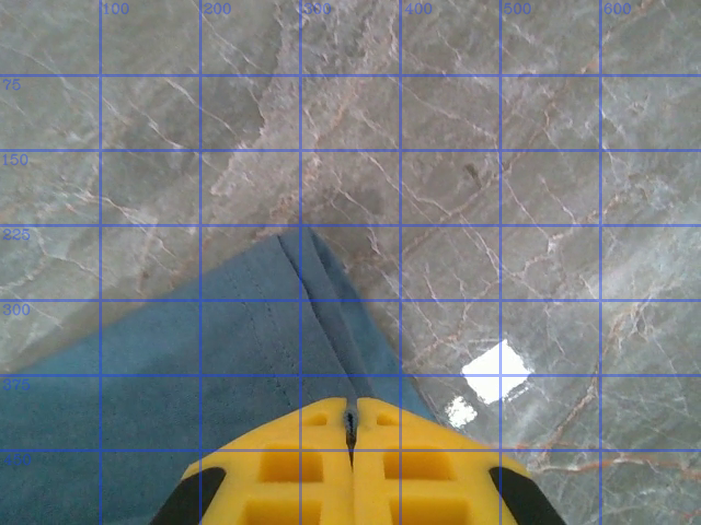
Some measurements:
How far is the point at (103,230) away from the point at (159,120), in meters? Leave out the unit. 0.042
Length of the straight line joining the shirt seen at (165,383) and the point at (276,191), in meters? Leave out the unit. 0.076
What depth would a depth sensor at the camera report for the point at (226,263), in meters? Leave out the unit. 0.146
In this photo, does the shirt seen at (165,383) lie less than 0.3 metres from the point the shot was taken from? Yes
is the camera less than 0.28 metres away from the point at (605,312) Yes
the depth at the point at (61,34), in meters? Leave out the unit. 0.138
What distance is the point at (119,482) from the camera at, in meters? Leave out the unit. 0.147
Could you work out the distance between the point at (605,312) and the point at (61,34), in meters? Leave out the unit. 0.209
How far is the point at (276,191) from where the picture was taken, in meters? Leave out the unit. 0.146
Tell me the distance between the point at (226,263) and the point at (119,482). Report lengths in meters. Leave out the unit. 0.085
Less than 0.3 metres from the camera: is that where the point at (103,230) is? Yes
